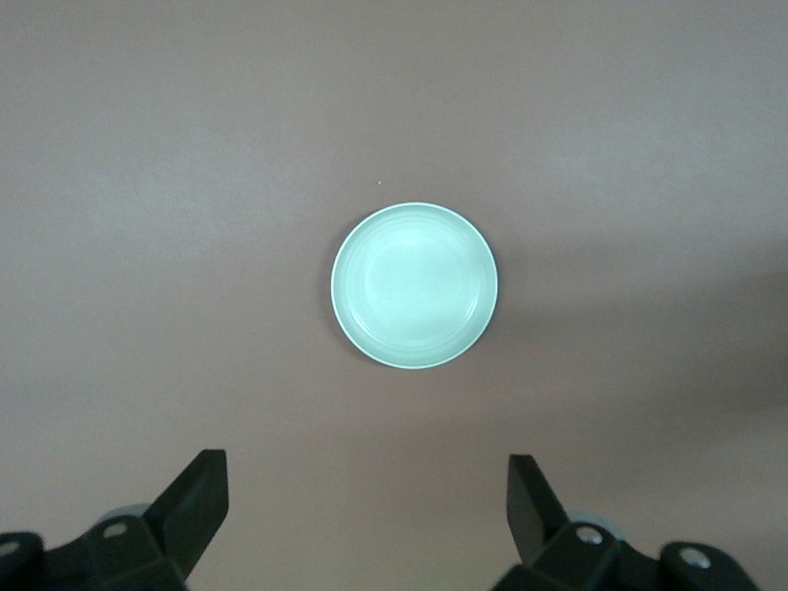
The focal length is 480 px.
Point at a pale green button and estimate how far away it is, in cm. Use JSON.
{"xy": [414, 277], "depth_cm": 53.4}
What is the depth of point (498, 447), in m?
0.565
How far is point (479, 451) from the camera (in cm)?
56.5
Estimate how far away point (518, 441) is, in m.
0.564
